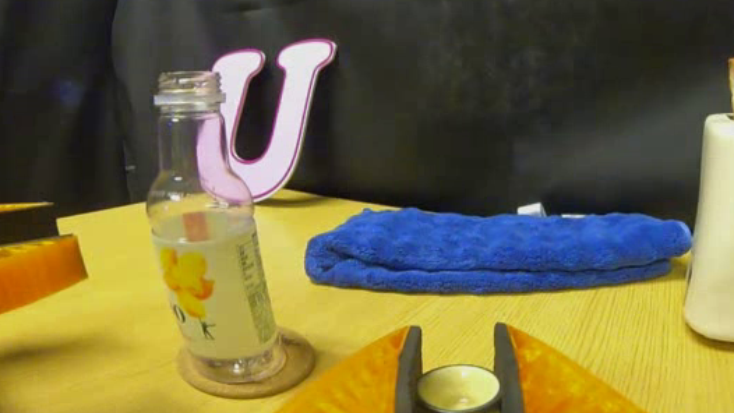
### please estimate depth for the teacup lid at (457, 389)
Tell me briefly.
119 millimetres.

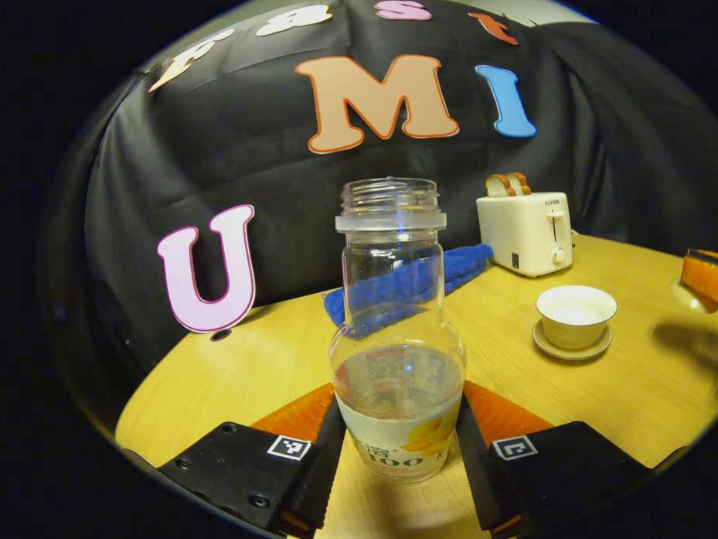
### please estimate depth for pixel (375, 128)
Tell me briefly.
466 millimetres.

